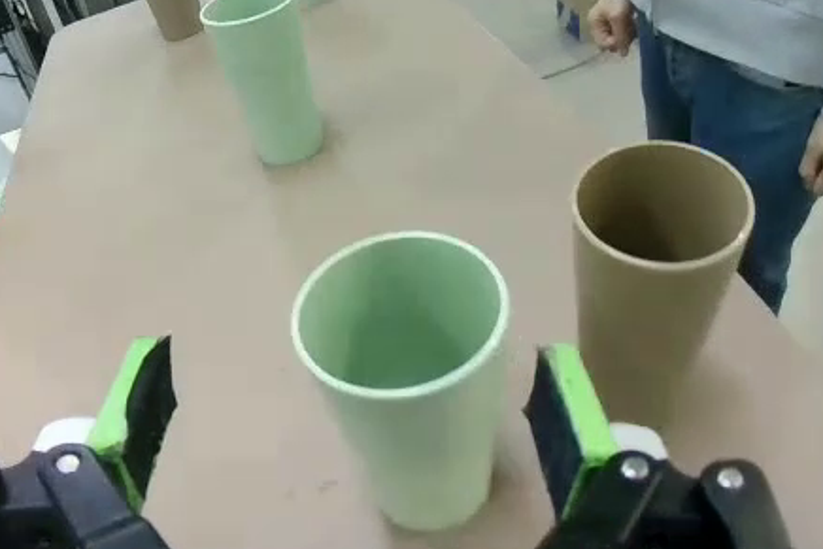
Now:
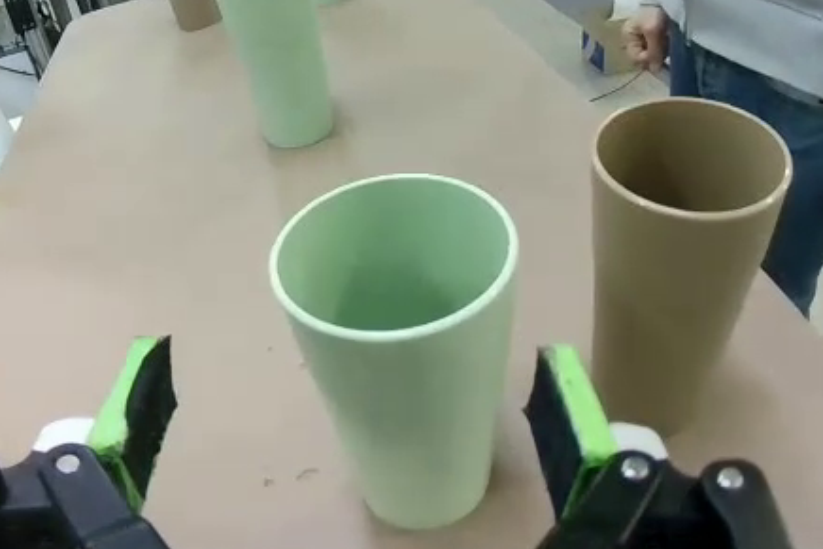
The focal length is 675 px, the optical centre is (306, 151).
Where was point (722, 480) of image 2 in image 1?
on the gripper
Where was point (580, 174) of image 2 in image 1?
[561, 180]
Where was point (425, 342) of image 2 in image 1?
[434, 396]
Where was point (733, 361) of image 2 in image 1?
[709, 360]
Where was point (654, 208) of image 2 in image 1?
[629, 260]
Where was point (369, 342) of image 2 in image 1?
[384, 399]
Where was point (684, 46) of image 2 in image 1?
[652, 35]
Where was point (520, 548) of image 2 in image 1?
[521, 542]
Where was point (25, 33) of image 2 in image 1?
[3, 35]
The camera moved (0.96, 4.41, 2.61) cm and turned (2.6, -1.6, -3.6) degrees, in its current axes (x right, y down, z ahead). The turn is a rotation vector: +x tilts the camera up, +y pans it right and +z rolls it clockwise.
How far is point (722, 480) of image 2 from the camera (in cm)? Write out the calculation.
Match in image 1: it moves with the camera, so can't triangulate
Estimated depth ~ 8.1 cm
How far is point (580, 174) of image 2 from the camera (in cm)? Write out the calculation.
Match in image 1: (561, 180)
Lens distortion: too large to triangulate
Estimated depth ~ 50.7 cm
